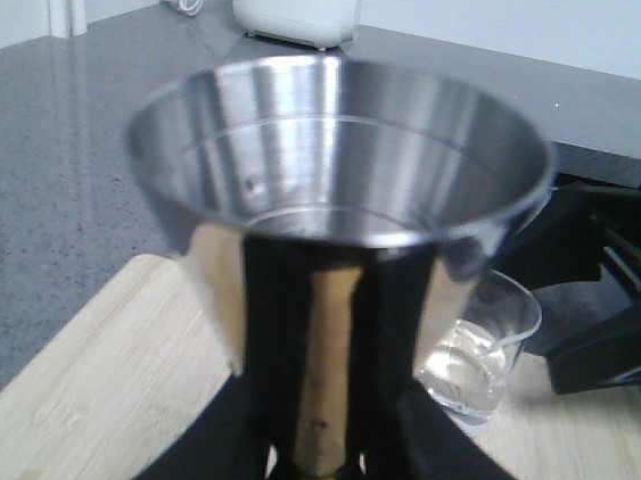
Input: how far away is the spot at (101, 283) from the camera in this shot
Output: 324 millimetres
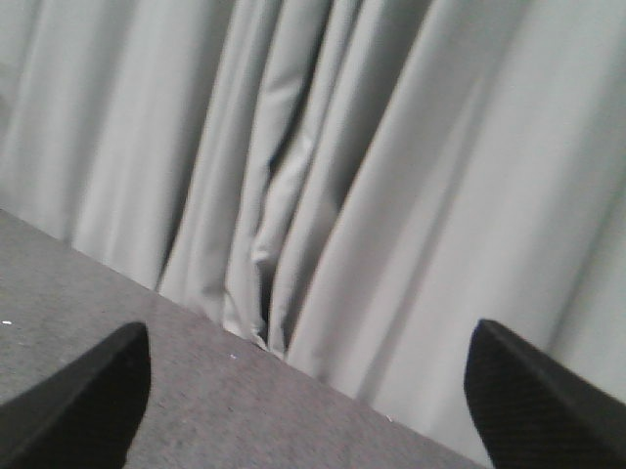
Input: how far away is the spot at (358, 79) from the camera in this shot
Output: 540 millimetres
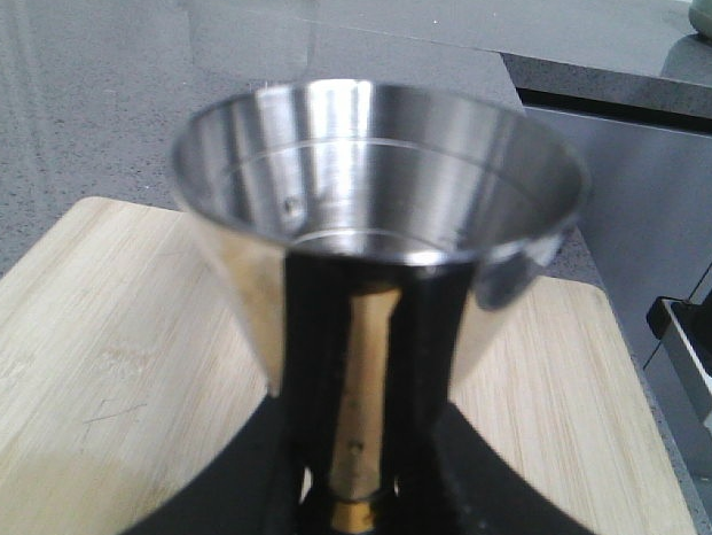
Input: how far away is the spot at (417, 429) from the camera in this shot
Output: 82 millimetres
